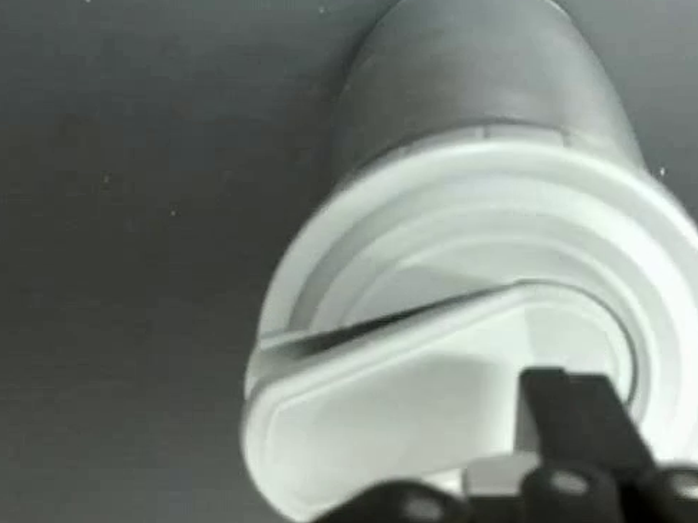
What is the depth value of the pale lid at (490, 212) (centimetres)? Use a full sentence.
The camera is separated from the pale lid at (490, 212) by 18.1 centimetres.
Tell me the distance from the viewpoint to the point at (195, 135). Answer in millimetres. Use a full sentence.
The range from the camera to the point at (195, 135) is 424 millimetres.
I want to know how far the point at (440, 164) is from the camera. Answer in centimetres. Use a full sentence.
The point at (440, 164) lies at roughly 18.3 centimetres from the camera.
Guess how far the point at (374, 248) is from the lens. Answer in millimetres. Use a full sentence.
The camera sees the point at (374, 248) at a depth of 186 millimetres.
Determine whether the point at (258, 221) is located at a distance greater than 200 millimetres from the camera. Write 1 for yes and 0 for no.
1
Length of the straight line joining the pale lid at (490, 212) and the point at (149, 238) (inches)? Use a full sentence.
Measured in 3D, the distance from the pale lid at (490, 212) to the point at (149, 238) is 11.1 inches.
